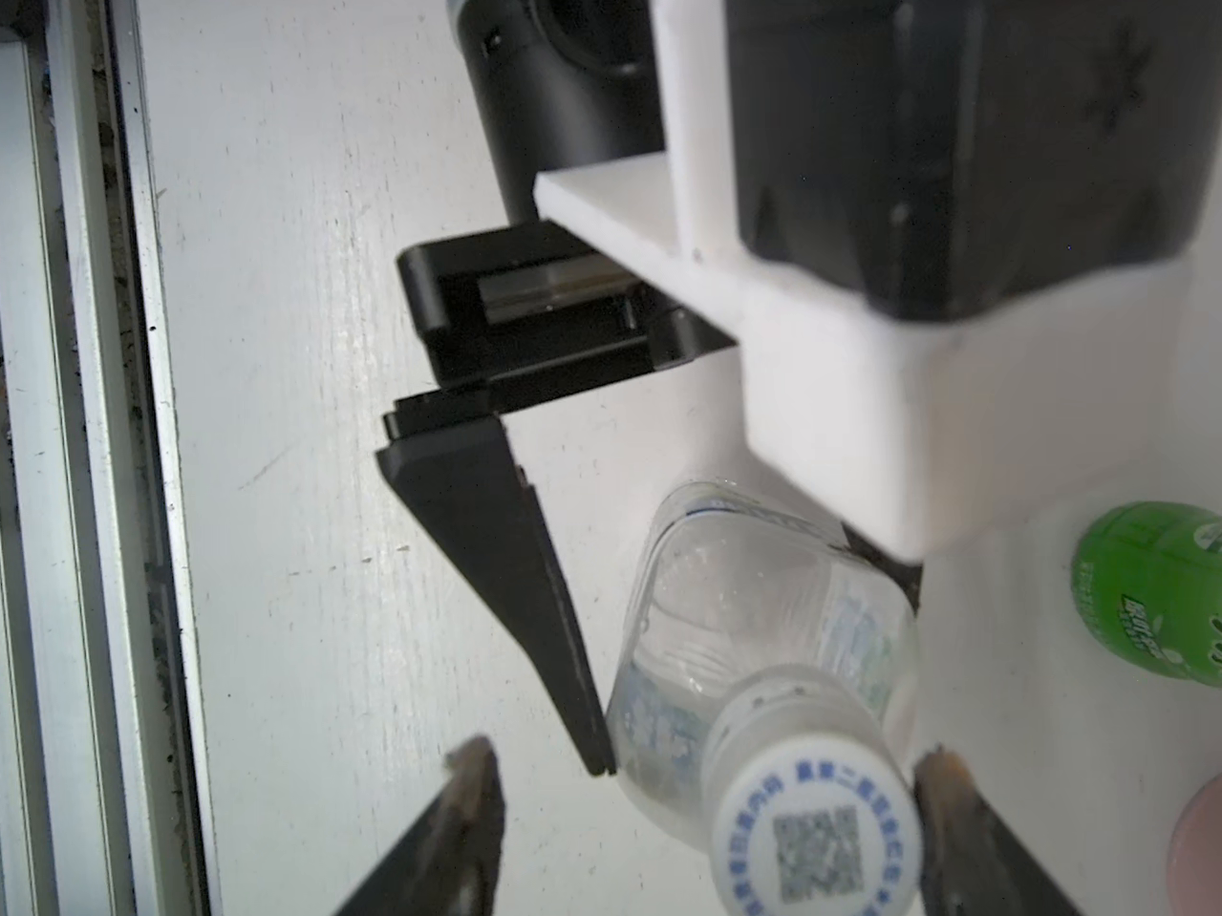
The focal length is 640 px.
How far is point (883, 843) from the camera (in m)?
0.085
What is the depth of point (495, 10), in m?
0.124
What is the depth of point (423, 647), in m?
0.279
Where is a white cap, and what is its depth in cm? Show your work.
Location: (813, 821)
Edges: (709, 825), (915, 805)
Size in the image = √((915 − 709)² + (825 − 805)²) = 207 px
Physical size ≈ 2.7 cm
Distance = focal length × physical size / size in the image = 640 × 2.7 / 207 = 8.3 cm
